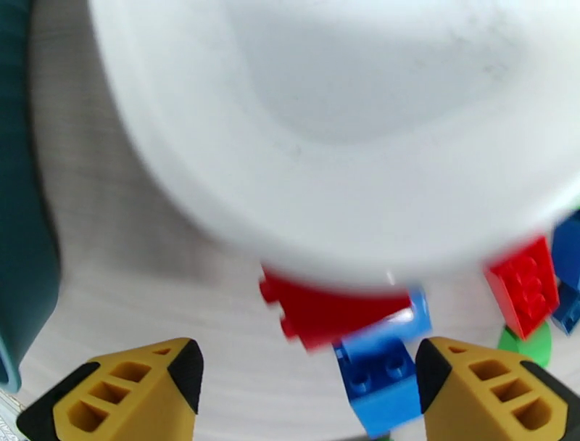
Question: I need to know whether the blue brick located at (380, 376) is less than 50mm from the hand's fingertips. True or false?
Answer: True

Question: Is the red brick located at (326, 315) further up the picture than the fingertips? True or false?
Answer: True

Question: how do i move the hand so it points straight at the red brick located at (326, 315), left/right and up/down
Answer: Right 6mm and up 15mm

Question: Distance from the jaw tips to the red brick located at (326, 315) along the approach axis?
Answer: Approx. 8mm

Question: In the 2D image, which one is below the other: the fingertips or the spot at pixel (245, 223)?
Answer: The fingertips

